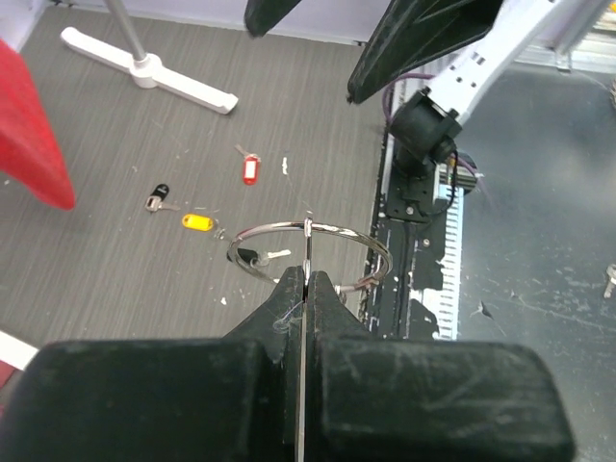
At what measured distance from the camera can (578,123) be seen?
0.64m

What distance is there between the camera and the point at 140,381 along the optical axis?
32 millimetres

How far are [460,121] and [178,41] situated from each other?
551mm

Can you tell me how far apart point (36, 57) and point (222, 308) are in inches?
24.20

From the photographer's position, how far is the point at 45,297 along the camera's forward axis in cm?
54.3

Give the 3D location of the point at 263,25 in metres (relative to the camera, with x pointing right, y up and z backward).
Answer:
(-0.023, 0.104, -0.189)

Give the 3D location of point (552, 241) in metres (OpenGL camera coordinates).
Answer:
(0.368, -0.013, -0.563)

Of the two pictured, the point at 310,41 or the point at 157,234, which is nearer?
the point at 157,234

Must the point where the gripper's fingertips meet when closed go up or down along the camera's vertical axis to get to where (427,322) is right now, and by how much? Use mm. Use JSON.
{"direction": "down", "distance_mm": 109}

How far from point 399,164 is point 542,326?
30.5 cm

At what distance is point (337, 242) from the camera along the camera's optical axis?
56.9 centimetres

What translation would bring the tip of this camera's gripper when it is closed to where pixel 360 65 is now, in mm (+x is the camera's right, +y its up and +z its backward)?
(24, 87, -8)

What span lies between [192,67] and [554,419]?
77.2 centimetres

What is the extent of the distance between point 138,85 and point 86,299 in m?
0.39

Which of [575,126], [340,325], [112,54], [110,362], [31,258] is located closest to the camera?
[110,362]

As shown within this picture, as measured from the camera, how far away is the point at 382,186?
0.60 metres

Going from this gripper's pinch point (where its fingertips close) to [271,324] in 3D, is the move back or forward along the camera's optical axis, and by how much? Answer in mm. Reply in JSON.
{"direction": "back", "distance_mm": 61}

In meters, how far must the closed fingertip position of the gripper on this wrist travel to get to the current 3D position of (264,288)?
0.41

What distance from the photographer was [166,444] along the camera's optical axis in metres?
0.03

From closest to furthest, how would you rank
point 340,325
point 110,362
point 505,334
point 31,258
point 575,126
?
point 110,362 < point 340,325 < point 505,334 < point 31,258 < point 575,126

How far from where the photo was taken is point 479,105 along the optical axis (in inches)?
25.66

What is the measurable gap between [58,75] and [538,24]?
77.2 centimetres

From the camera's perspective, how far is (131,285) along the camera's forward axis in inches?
21.61

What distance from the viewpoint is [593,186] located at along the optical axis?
0.59m

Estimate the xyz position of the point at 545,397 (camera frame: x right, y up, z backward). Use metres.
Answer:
(0.020, -0.014, -0.031)

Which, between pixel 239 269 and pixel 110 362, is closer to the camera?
pixel 110 362

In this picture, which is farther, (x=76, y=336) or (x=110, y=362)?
(x=76, y=336)
